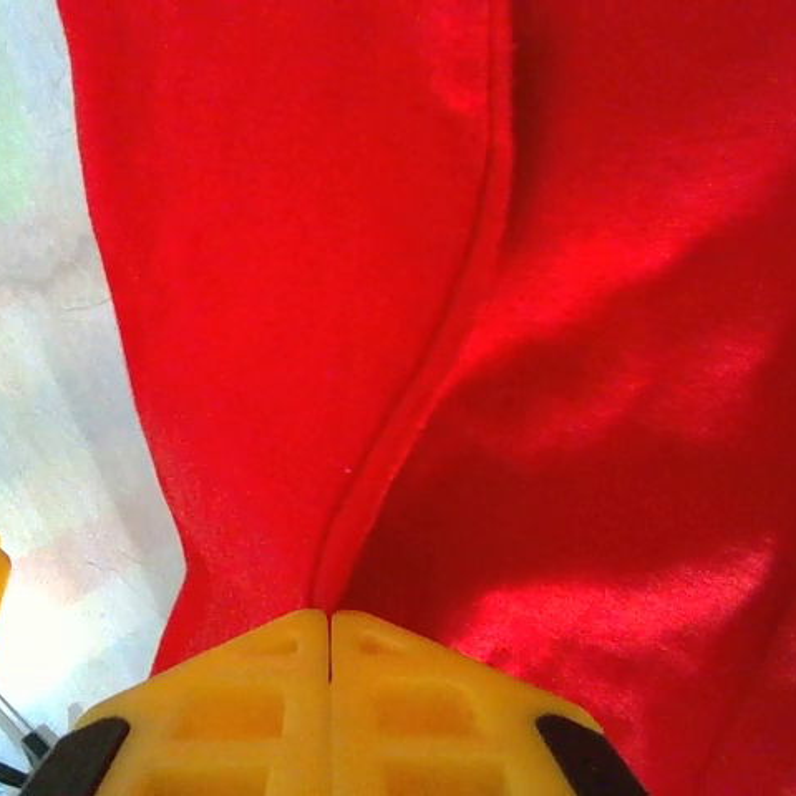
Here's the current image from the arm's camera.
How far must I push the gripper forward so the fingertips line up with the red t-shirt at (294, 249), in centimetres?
~5.4 centimetres

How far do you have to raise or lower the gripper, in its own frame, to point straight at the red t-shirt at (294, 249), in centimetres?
4.4 centimetres up

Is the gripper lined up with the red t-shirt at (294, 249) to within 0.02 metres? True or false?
false

